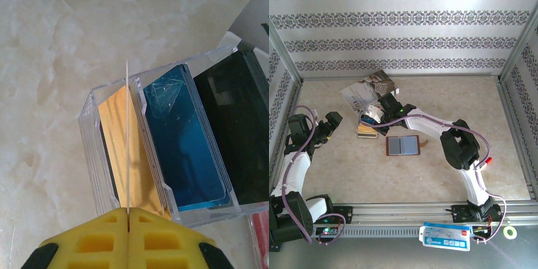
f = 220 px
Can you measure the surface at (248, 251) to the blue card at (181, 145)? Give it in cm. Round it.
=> 10 cm
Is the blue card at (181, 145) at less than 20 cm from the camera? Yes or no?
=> yes
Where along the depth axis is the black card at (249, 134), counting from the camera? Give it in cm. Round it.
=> 13 cm
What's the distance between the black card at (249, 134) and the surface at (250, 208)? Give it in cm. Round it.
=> 4 cm
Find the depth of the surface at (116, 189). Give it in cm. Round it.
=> 15 cm
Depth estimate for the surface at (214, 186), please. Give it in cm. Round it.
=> 13 cm
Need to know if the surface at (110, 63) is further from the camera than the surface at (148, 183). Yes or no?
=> yes
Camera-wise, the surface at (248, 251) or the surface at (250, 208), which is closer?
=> the surface at (250, 208)
